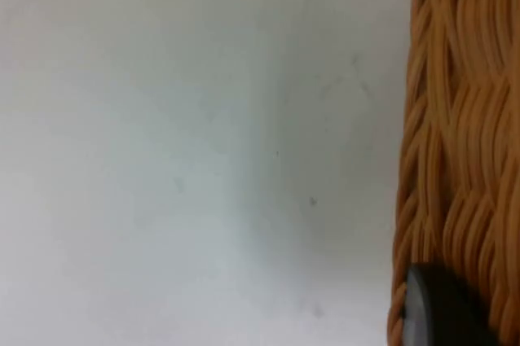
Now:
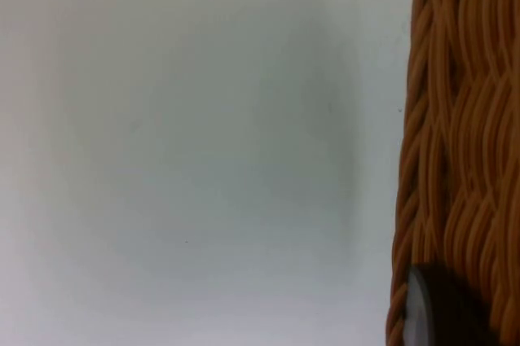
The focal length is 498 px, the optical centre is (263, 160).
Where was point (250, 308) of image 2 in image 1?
out of view
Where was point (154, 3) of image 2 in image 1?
out of view
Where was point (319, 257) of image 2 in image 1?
out of view
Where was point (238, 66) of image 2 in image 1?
[2, 95]
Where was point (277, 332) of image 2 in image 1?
out of view
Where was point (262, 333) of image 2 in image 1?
out of view
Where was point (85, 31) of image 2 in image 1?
out of view
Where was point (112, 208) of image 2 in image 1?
out of view
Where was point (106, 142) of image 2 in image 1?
out of view
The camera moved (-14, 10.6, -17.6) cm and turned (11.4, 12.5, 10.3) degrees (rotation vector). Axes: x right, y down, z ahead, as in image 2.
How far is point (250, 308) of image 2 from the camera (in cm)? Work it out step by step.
Match in image 1: out of view, so can't triangulate
Depth ~ 35.1 cm
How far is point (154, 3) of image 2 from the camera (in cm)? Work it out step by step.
Match in image 1: out of view, so can't triangulate
Depth ~ 34.7 cm
